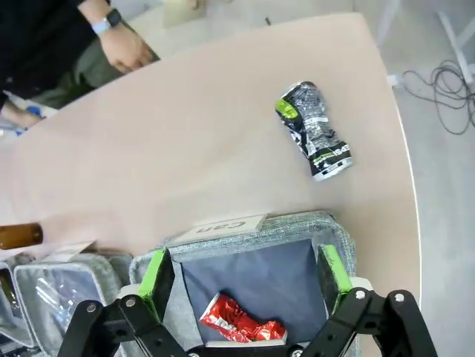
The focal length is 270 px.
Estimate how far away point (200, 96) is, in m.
0.409
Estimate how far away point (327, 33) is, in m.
0.357
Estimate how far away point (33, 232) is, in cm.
49.2
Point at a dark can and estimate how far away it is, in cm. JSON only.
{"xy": [313, 130], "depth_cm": 32.1}
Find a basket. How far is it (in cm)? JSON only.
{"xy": [297, 224], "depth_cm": 29.1}
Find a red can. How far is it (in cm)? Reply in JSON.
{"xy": [241, 323], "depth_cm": 34.4}
